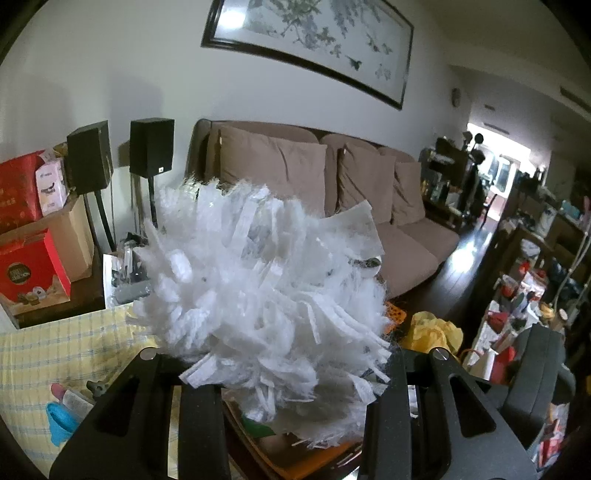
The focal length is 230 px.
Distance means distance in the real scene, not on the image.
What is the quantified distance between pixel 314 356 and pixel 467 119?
4.680 meters

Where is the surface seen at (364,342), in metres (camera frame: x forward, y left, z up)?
(0.062, -0.022, -0.032)

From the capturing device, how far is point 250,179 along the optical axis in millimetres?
879

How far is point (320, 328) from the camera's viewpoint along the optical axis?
64 millimetres

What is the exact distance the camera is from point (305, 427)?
66 mm

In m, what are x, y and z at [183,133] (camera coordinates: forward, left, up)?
(0.897, 0.517, 0.484)

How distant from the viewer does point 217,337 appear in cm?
6.2

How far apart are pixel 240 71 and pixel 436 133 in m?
2.515

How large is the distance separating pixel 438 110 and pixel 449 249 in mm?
1869

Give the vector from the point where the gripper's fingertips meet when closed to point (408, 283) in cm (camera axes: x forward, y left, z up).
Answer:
(89.2, -57.2, -19.7)

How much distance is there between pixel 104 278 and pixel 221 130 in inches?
27.98

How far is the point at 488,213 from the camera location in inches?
148.91

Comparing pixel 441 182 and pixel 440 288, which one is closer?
pixel 440 288

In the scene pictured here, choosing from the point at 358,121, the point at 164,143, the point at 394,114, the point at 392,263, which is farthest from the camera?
the point at 394,114

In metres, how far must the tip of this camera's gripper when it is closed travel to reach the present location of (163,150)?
0.874

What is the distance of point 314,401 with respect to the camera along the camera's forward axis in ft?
0.205

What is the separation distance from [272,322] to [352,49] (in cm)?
170.3

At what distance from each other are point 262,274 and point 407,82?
2.308 metres

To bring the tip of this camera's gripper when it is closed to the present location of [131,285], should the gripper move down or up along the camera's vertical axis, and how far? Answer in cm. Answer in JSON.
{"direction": "down", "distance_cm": 11.1}

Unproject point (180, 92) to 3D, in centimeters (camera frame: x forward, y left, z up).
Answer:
(78.4, 51.3, 65.4)

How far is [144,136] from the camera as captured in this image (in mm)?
641

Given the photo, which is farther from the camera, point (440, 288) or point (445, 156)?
point (445, 156)

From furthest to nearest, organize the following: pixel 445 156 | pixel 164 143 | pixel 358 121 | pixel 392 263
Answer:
pixel 445 156 → pixel 358 121 → pixel 392 263 → pixel 164 143

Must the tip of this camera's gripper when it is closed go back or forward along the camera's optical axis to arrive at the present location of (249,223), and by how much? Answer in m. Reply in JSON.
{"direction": "back", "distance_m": 0.049}

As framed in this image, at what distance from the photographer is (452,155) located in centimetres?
224.9

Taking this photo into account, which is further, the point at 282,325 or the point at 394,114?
the point at 394,114

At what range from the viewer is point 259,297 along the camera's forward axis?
0.068 metres
